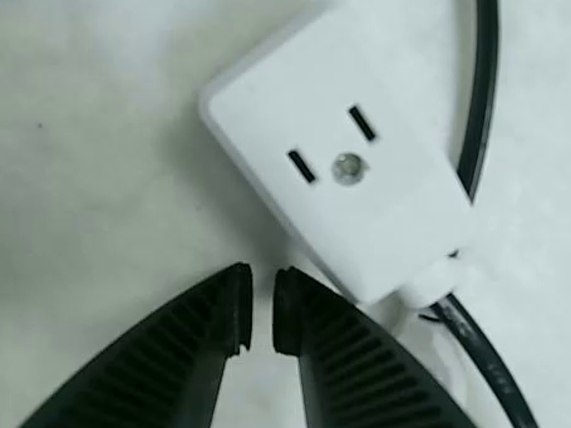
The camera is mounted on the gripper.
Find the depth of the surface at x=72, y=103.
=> 12.4 centimetres
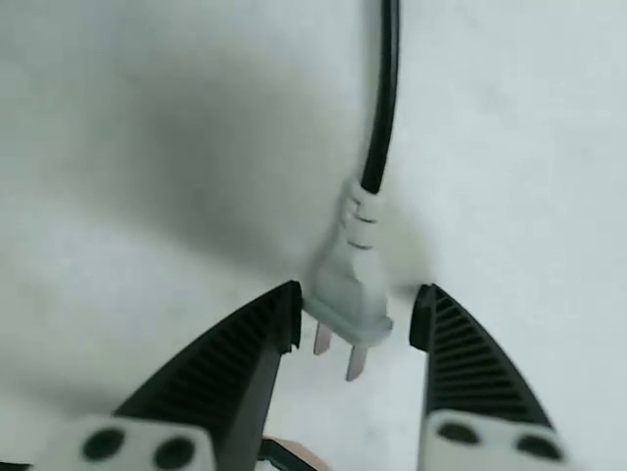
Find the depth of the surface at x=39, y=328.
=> 18.0 centimetres
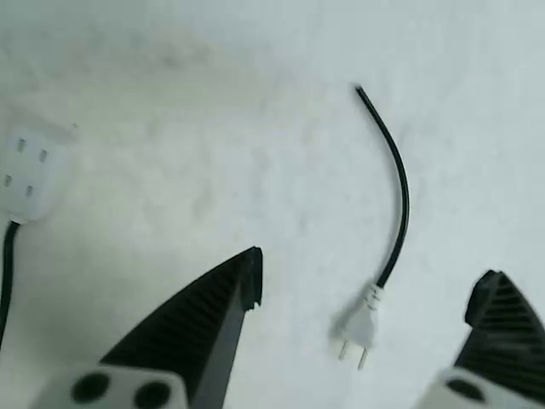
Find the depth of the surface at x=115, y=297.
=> 24.4 centimetres
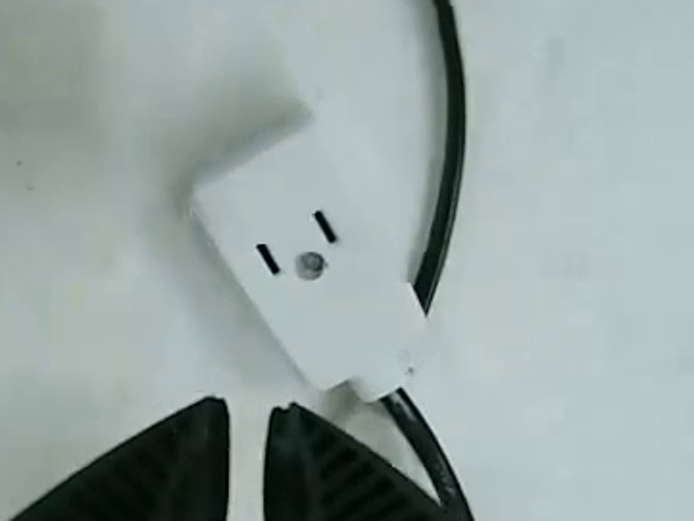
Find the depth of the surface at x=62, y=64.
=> 18.5 centimetres
